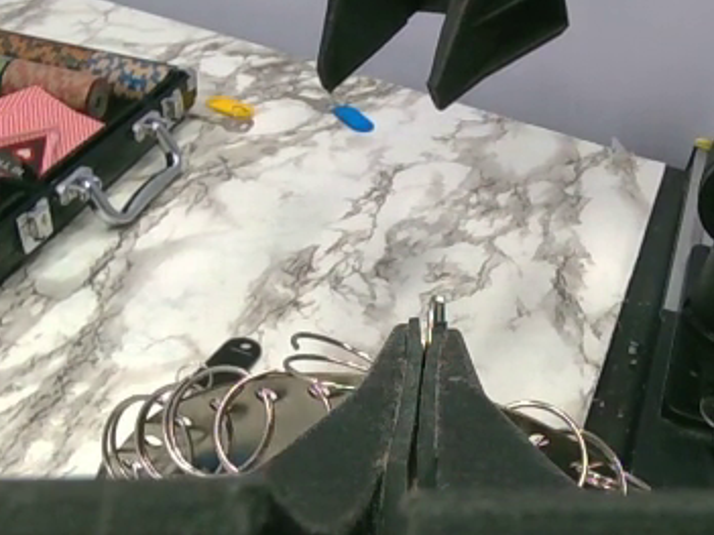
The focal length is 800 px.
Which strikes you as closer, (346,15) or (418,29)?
(346,15)

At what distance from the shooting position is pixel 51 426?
0.41 m

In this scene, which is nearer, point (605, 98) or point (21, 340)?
point (21, 340)

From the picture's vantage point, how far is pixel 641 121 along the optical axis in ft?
2.49

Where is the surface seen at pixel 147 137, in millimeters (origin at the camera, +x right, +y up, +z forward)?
(-154, 98, 617)

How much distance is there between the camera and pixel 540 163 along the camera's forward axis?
689mm

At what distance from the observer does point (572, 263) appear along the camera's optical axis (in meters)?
0.56

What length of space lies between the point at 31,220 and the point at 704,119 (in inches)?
23.10

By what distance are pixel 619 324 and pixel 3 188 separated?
1.338ft

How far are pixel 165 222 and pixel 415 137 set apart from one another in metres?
0.25

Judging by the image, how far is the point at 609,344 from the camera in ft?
1.62

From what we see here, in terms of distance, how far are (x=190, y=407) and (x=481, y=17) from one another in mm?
245

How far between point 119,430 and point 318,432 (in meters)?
0.34

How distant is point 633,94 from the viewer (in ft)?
2.46

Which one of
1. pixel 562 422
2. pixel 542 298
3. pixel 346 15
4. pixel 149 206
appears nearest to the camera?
pixel 346 15

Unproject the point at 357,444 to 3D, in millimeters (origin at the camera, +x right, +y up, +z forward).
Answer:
(0, -20, 91)

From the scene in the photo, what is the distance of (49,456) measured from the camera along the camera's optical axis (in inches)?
15.55

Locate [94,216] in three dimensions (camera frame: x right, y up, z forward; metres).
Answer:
(-0.173, 0.035, 0.559)

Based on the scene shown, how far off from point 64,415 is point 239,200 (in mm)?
223

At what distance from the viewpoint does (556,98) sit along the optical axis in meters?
0.78

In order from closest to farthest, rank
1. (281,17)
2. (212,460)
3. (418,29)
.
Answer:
(212,460)
(418,29)
(281,17)

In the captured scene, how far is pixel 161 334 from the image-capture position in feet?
1.54

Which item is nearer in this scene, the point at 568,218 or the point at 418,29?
the point at 568,218
